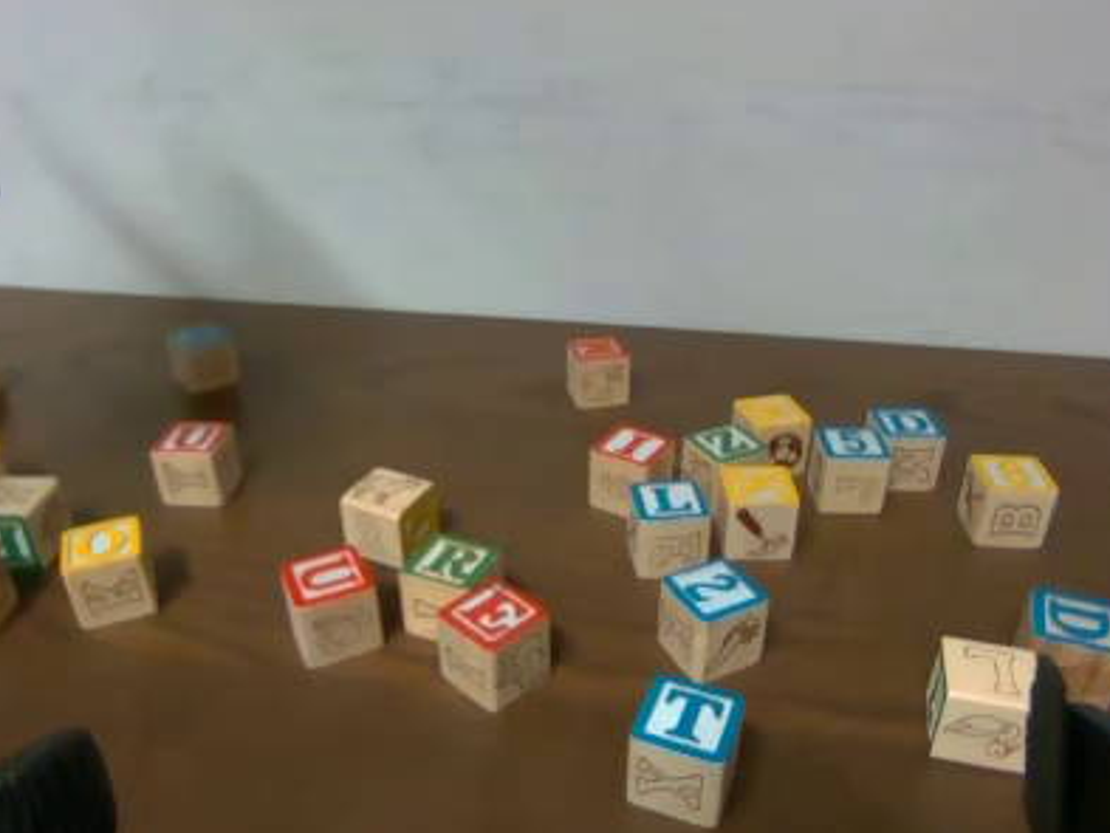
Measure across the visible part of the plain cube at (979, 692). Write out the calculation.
True span ~ 4.0 cm
Opposite edges: (972, 764), (985, 643)
Span in the image = sqrt((985 - 972)**2 + (764 - 643)**2) = 122 px
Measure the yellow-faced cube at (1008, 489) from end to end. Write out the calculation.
True span ~ 4.0 cm
Opposite edges: (1008, 456), (1008, 546)
Span in the image = 546 - 456 = 90 px
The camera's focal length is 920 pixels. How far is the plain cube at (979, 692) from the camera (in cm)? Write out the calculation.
Distance = focal length * true span / span in the image = 920 * 4.0 / 122 = 30.2 cm
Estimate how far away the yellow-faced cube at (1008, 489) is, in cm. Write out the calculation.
Distance = focal length * true span / span in the image = 920 * 4.0 / 90 = 40.9 cm
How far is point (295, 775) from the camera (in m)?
0.30
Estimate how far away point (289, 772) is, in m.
0.30
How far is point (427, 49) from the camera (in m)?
0.56
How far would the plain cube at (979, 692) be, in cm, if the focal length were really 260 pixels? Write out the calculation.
Distance = focal length * true span / span in the image = 260 * 4.0 / 122 = 8.5 cm
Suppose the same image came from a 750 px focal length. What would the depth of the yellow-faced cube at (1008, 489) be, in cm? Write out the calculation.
Distance = focal length * true span / span in the image = 750 * 4.0 / 90 = 33.3 cm
